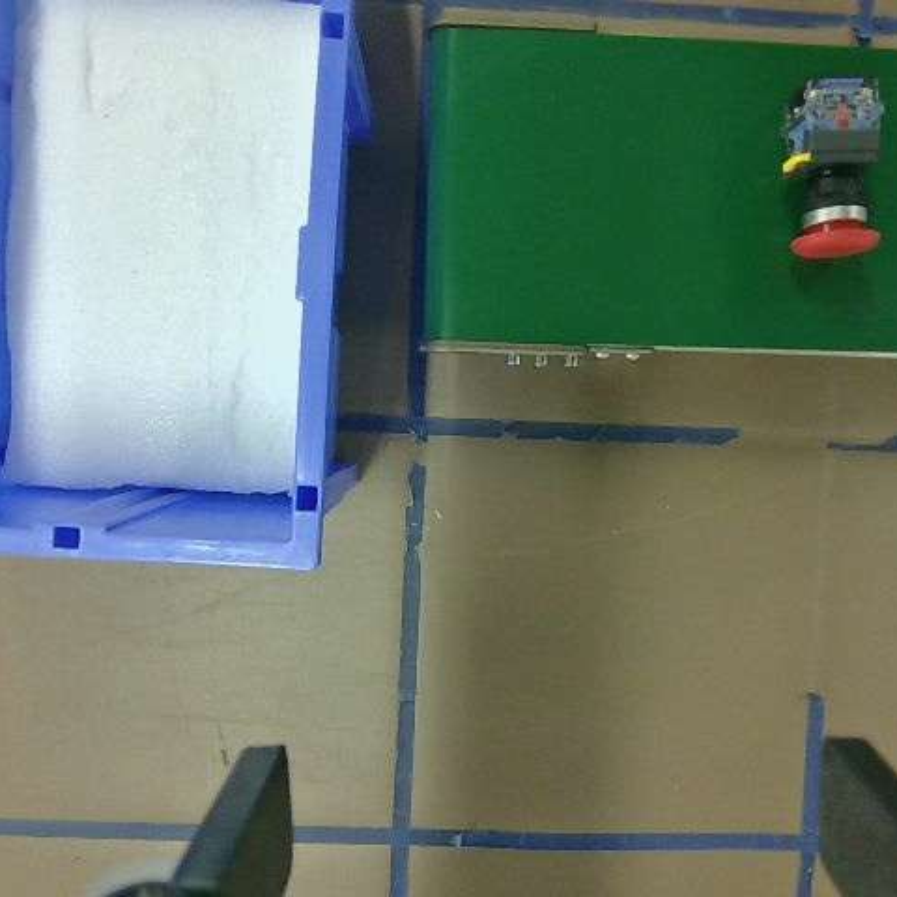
The arm brings its fingertips to the red-capped button by translating the gripper 0.152 m to the right, 0.128 m up and 0.256 m forward.
